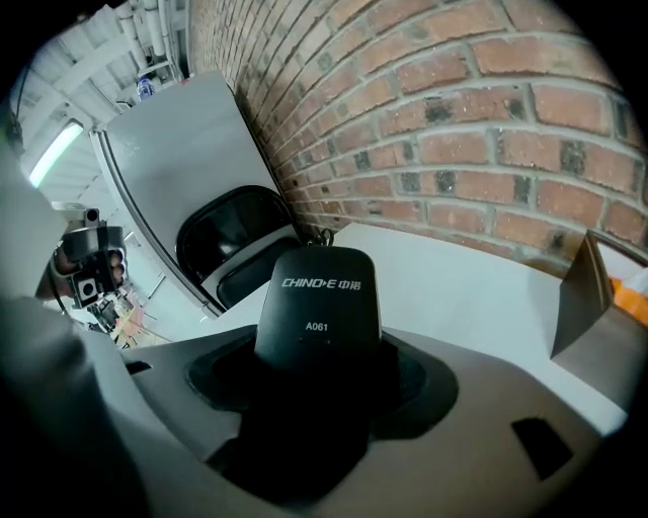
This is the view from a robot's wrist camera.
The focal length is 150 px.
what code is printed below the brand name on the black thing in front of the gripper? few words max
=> A061
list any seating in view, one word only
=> Chair
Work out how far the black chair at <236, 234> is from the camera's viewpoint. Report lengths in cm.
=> The black chair at <236, 234> sits 47.1 cm from the camera.
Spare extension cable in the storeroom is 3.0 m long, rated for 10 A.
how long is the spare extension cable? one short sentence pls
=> The spare extension cable is 3.0 m long.
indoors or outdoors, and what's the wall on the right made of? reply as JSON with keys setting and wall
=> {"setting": "indoors", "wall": "brick"}
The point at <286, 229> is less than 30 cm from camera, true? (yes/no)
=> No
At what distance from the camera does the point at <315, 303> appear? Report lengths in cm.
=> From the viewpoint of this photo, the point at <315, 303> is 7.5 cm away.
